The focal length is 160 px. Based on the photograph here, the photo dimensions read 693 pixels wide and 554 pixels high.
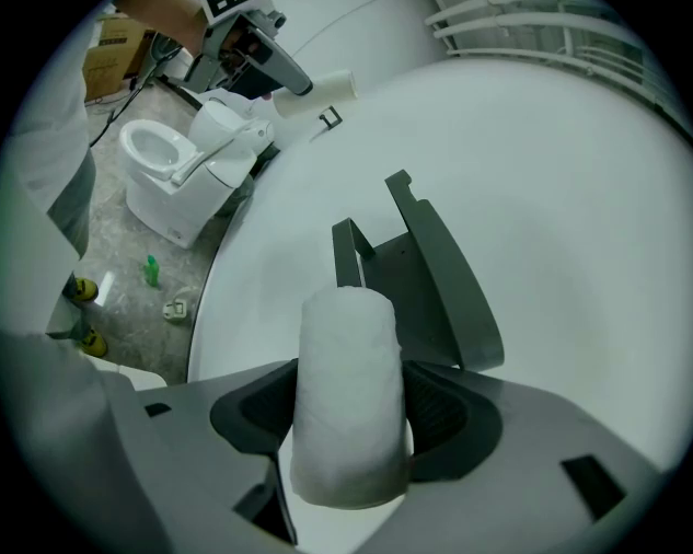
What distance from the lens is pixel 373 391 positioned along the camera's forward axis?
0.216 feet

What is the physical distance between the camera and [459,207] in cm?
18.9

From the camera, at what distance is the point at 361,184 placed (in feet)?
1.083

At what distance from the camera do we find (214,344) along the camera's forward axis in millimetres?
441

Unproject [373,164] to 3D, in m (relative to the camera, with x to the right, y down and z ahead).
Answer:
(0.064, -0.264, 0.341)

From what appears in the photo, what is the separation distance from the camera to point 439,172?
0.229 m

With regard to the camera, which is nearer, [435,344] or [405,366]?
[405,366]

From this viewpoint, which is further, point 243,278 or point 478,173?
point 243,278

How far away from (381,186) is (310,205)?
207 mm

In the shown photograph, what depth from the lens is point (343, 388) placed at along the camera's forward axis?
0.218 ft

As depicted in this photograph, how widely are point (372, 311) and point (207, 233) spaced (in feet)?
4.280

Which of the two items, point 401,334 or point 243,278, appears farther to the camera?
point 243,278

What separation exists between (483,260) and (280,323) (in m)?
0.324

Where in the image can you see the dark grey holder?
[435,281]

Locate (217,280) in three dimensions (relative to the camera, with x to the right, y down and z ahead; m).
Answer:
(-0.599, 0.017, 0.654)

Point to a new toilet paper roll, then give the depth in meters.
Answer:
[348, 380], 0.068 meters

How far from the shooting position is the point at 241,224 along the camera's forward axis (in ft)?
2.601

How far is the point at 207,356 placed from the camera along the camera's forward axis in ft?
1.459

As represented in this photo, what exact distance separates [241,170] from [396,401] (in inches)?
35.20
